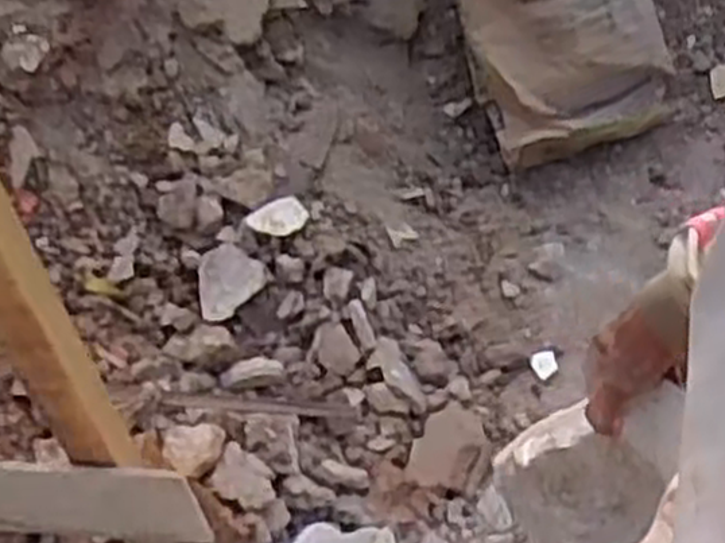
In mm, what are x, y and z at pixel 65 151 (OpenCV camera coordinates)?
(-404, -166, 1584)

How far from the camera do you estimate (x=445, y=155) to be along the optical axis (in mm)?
1939

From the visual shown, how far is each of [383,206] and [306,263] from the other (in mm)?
219

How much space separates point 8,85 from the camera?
153.4cm

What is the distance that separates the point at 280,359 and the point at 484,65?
0.65 meters

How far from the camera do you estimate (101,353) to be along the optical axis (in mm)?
1520

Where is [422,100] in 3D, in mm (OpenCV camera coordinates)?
(113, -311, 1979)

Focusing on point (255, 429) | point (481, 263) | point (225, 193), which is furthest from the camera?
point (481, 263)

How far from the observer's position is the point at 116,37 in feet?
5.26

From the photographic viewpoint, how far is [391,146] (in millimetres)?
1885

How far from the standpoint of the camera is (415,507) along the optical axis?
148.7 centimetres

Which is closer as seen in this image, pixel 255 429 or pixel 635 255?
pixel 255 429

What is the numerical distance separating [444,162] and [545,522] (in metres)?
1.11

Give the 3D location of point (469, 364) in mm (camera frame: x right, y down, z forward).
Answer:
(166, 143, 1651)

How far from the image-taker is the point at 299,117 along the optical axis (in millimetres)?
1766

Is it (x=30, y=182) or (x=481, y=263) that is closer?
(x=30, y=182)

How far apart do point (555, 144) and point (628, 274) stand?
30.5 centimetres

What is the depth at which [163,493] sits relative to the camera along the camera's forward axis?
1.25 meters

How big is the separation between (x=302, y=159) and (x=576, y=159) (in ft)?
1.84

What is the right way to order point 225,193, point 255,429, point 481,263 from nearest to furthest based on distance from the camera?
point 255,429
point 225,193
point 481,263

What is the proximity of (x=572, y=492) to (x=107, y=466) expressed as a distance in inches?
21.82

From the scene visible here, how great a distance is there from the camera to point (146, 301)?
61.94 inches

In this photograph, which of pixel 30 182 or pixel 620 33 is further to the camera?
pixel 620 33
